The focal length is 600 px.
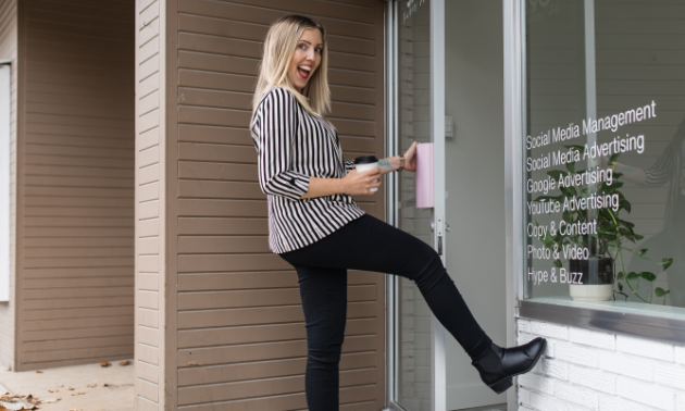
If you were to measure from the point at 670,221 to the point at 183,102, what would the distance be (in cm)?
194

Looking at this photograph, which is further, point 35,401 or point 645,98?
point 35,401

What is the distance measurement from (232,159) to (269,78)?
2.50ft

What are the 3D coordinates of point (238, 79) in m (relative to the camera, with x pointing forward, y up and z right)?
(2.74, 0.57, -0.47)

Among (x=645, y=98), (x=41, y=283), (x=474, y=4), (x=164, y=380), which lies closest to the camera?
(x=645, y=98)

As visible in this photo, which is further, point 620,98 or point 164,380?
point 164,380

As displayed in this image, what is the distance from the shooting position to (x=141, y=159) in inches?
111

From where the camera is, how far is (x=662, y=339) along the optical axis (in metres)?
1.53

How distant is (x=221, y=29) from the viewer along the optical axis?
2.71 metres

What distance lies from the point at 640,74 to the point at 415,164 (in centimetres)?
90

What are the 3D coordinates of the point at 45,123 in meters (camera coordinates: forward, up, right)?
(4.42, 0.61, -2.19)

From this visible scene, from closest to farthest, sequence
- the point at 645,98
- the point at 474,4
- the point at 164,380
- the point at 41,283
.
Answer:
the point at 645,98, the point at 164,380, the point at 474,4, the point at 41,283

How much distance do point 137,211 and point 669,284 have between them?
224 cm

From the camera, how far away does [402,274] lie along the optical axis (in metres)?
1.92

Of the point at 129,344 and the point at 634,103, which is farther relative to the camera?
the point at 129,344

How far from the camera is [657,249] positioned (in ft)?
5.27

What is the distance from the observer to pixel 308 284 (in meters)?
2.05

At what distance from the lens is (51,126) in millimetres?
4438

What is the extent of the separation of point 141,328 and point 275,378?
66 cm

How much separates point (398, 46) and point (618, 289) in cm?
171

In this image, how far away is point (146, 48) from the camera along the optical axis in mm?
2795

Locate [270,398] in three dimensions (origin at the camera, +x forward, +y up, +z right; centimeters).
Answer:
(273, -88, -33)

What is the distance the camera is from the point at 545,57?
2062 millimetres
